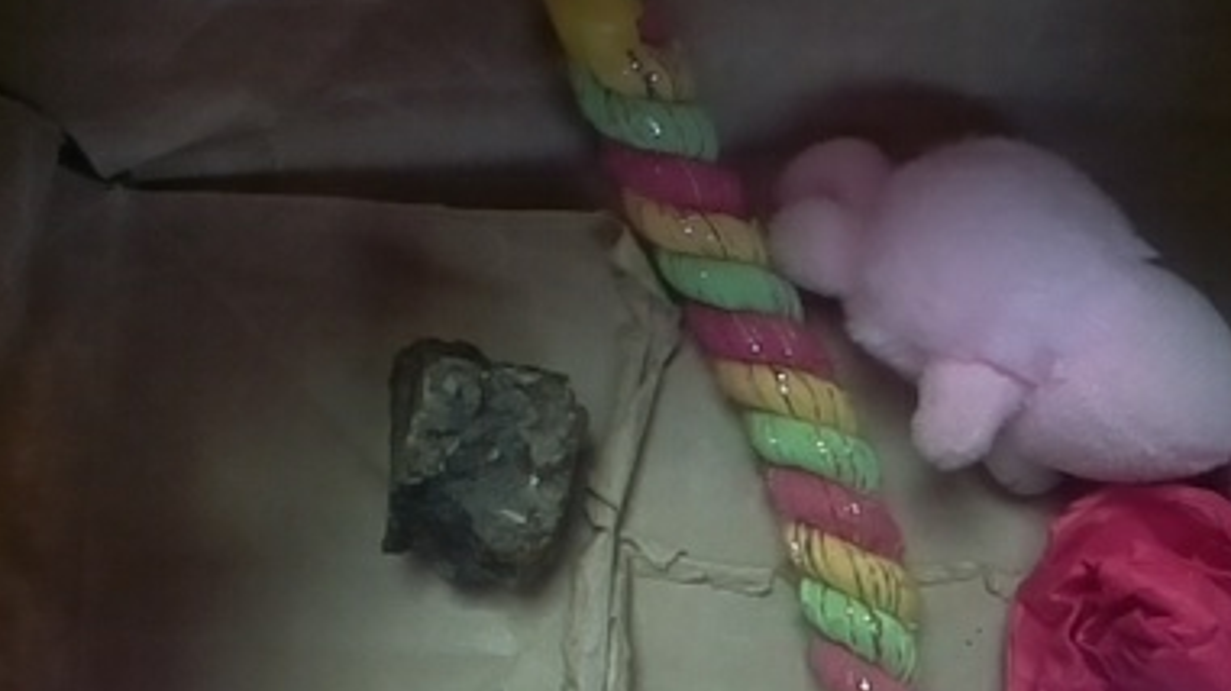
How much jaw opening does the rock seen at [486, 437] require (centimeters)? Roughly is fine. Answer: 3 cm
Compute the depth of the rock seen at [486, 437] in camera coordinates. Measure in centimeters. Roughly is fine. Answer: 16 cm
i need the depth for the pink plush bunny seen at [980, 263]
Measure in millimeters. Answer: 159 mm
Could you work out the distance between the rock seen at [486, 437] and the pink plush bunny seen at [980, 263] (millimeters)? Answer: 78 mm
